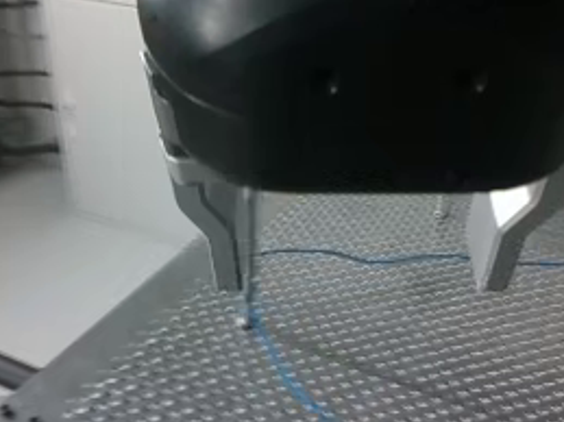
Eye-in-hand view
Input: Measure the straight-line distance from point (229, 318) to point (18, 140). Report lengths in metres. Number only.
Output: 1.92
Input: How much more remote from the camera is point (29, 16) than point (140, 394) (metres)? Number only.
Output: 1.55
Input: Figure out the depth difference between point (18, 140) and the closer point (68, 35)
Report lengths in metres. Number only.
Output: 0.53
